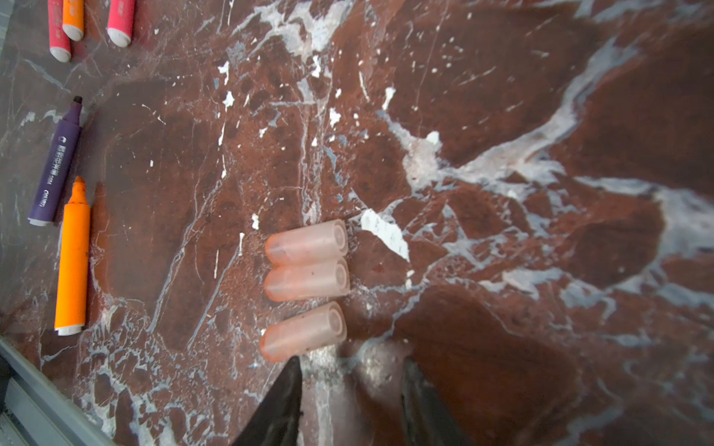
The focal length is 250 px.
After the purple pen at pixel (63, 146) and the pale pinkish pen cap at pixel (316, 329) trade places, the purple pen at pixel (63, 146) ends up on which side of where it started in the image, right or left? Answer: right
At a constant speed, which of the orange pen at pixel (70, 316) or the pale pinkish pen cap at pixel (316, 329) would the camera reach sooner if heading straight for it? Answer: the pale pinkish pen cap
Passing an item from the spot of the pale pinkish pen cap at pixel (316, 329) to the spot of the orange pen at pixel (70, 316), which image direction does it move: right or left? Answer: left
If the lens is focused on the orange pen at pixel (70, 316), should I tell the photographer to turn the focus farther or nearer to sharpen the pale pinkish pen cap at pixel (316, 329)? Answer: nearer
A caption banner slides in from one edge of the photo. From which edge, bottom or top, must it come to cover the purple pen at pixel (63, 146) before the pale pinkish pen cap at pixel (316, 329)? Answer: top
